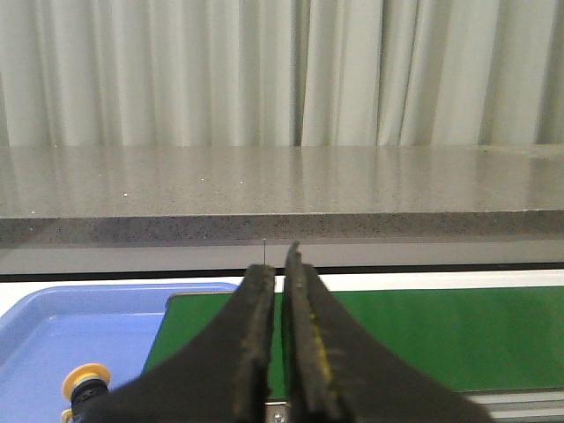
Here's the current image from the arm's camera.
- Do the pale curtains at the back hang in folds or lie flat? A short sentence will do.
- The curtains hang in vertical folds.
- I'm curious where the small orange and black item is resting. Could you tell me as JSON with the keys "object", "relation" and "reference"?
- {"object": "orange and black item", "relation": "on", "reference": "light blue surface"}
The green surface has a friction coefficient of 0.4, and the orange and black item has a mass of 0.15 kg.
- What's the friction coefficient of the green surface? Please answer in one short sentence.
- The green surface has a friction coefficient of 0.4.
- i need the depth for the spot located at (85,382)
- 364 millimetres.
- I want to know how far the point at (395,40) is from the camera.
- 1159 millimetres.
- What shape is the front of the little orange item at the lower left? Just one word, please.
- Round
